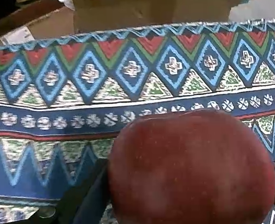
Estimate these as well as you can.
For this image, determine the depth of the point at (26, 118).
Answer: 18.8 cm
Is the large dark red apple at (191, 183) located more distant from the camera compared to the patterned tablecloth at (151, 82)? Return a boolean.
Answer: False
Depth to the point at (100, 95), please.
Answer: 20.6 cm
From this vantage point, how far off is the cardboard box at (159, 6)?
Answer: 40.0 cm
Could you work out the distance between the cardboard box at (159, 6) and the large dark red apple at (191, 183)?
Answer: 38.6 cm
Is the distance from the camera to the point at (162, 15) smaller than the distance from the camera to the point at (221, 125)? Return a boolean.
Answer: False
What depth does the camera see the point at (192, 170) at?
Answer: 7.4 cm
Report the depth value at the point at (194, 210).
Answer: 7.3 cm
